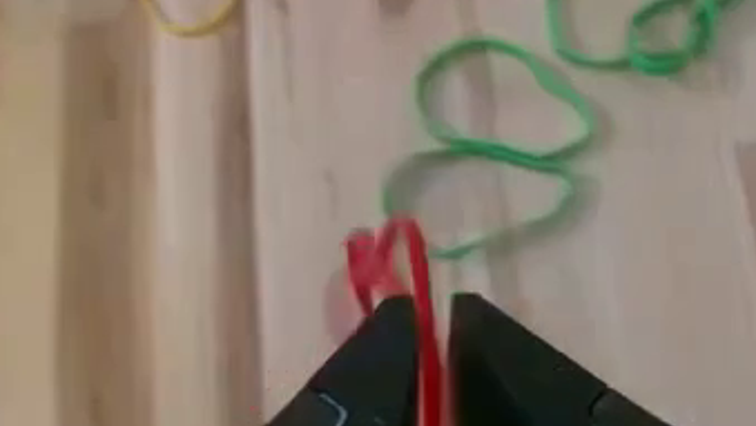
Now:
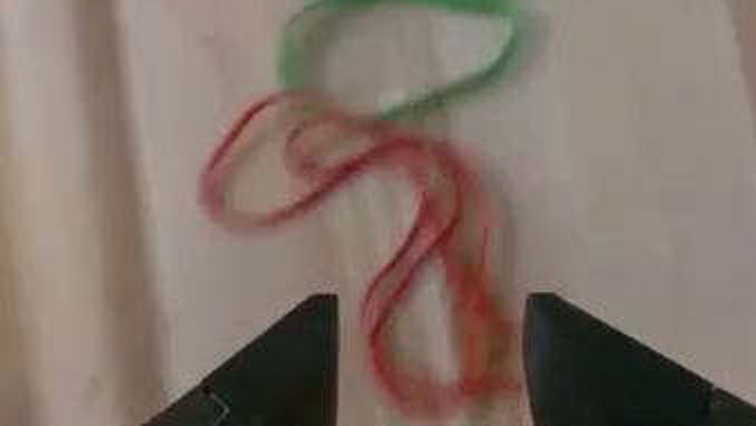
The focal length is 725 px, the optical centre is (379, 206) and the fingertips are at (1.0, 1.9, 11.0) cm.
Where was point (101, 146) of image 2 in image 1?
[231, 252]
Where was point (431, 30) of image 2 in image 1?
[505, 184]
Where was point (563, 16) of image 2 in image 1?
[611, 182]
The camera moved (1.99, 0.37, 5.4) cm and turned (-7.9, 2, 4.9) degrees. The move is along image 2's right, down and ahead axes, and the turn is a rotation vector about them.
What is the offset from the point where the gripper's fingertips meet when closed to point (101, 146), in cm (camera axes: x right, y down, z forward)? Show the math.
In image 1: (231, 252)
Lens distortion: small
Without the rotation = (231, 252) rotated by (7.9, -2, -4.9) degrees = (205, 166)
Parallax in x = 205 − 101 = 104 px
Pixels from centre = 205 − 379 = -174 px
Depth = (focal length × move right − pixels from centre × move ahead) ÷ parallax = (725 × 1.99 − (-174) × 5.4) ÷ 104 = (1442.75 − (-939.6)) ÷ 104 = 2382.35 ÷ 104 = 22.9 cm
Right of the camera = (x − centre x) × depth ÷ focal length = (101 − 379) × 22.9 ÷ 725 = -8.8 cm
Down from the camera = (y − centre y) × depth ÷ focal length = (146 − 206) × 22.9 ÷ 725 = -1.9 cm
From the fingertips = (right, down, depth) − fingertips = (-8.8, -1.9, 22.9) − (1.0, 1.9, 11.0) = (-9.8, -3.8, 11.9) cm
If I closed now, would that point be between the fingertips? no
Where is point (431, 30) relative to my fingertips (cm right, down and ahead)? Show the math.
In image 1: (505, 184)
Lens distortion: small
Without the rotation = (505, 184) rotated by (7.9, -2, -4.9) degrees = (474, 74)
Parallax in y = 74 − 30 = 44 px
Pixels from centre = 74 − 206 = -132 px
Depth = (focal length × move down − pixels from centre × move ahead) ÷ parallax = (725 × 0.37 − (-132) × 5.4) ÷ 44 = (268.25 − (-712.8)) ÷ 44 = 981.05 ÷ 44 = 22.3 cm
Right of the camera = (x − centre x) × depth ÷ focal length = (431 − 379) × 22.3 ÷ 725 = 1.6 cm
Down from the camera = (y − centre y) × depth ÷ focal length = (30 − 206) × 22.3 ÷ 725 = -5.4 cm
From the fingertips = (right, down, depth) − fingertips = (1.6, -5.4, 22.3) − (1.0, 1.9, 11.0) = (0.6, -7.3, 11.3) cm
If I closed now, would that point be between the fingertips? no
